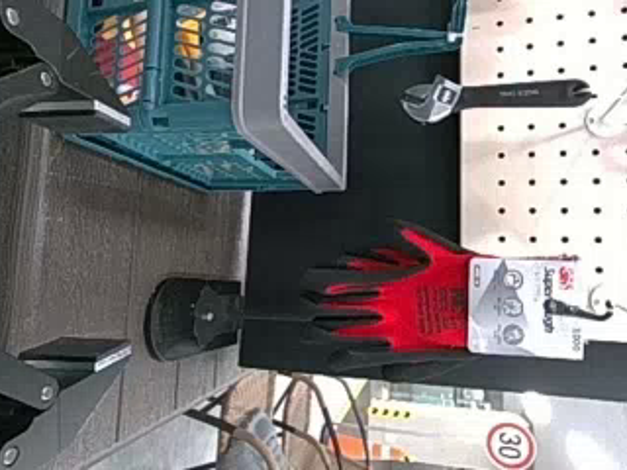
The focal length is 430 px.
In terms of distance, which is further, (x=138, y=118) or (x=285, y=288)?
(x=285, y=288)

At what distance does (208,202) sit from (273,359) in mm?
204

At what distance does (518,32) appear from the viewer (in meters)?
0.447

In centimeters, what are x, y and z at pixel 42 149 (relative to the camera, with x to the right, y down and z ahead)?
(-17.0, -5.4, 26.5)

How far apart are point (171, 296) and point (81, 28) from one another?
0.225 meters

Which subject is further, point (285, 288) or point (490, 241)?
point (285, 288)

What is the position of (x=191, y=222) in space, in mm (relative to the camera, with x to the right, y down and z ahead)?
(-127, -13, 441)

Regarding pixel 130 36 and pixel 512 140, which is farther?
pixel 512 140

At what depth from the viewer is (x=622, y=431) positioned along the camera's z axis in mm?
2508

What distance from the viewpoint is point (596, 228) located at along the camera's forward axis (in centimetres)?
41.2

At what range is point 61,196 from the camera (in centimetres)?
28.0

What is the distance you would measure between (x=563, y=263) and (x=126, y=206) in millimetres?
350

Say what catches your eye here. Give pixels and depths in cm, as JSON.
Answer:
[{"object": "black wrench", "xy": [488, 94], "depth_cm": 36.1}]

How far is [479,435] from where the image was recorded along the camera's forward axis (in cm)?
265.9

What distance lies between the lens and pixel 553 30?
440 millimetres

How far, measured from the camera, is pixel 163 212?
0.395 metres

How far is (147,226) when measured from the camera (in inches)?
14.59

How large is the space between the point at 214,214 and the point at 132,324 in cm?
17.4
